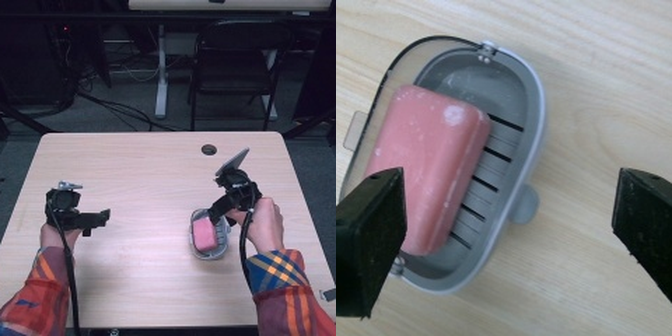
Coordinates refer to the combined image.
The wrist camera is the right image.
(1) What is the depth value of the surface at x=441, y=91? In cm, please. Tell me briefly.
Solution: Maybe 17.6 centimeters.
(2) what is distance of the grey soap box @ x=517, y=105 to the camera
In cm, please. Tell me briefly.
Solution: That's 16.3 centimeters.
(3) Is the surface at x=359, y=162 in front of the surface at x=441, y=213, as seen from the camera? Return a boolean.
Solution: False
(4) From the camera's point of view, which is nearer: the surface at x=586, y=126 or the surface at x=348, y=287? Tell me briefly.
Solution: The surface at x=348, y=287, by the look of it.
